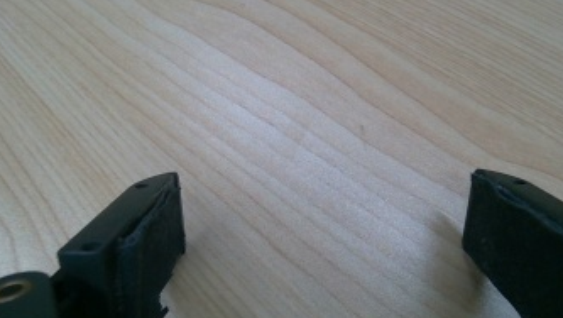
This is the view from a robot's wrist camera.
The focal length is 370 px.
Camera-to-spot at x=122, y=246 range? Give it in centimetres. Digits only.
6.2
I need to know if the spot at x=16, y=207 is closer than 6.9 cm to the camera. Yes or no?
no
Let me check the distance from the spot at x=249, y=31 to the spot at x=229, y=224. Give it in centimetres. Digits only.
7.9
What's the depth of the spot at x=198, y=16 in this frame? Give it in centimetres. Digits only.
15.0
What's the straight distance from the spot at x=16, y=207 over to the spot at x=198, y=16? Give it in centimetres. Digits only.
9.4
